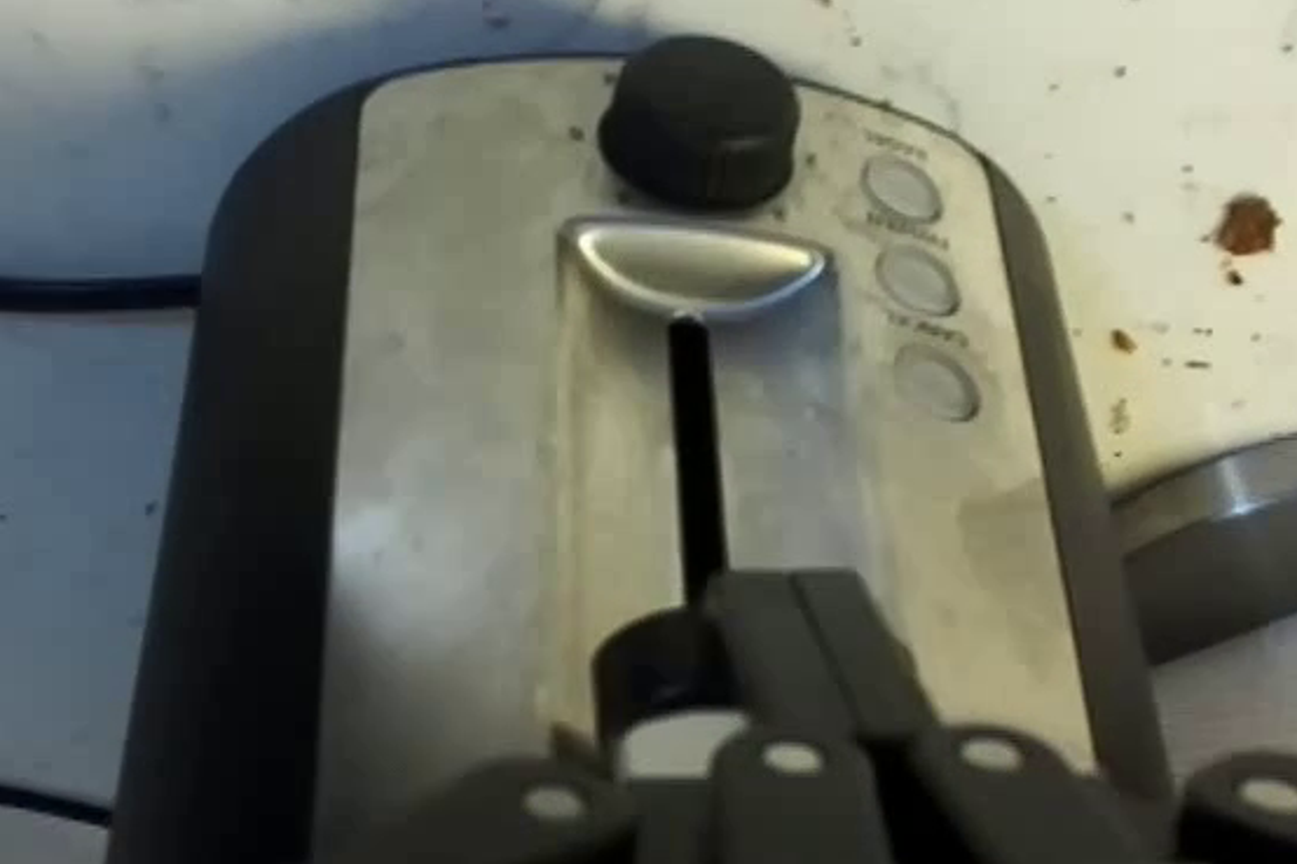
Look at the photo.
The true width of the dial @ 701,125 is 2.7 cm.
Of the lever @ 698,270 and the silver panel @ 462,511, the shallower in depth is the silver panel.
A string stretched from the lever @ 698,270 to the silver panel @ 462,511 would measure 5.5 cm.
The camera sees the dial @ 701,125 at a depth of 23.4 cm.
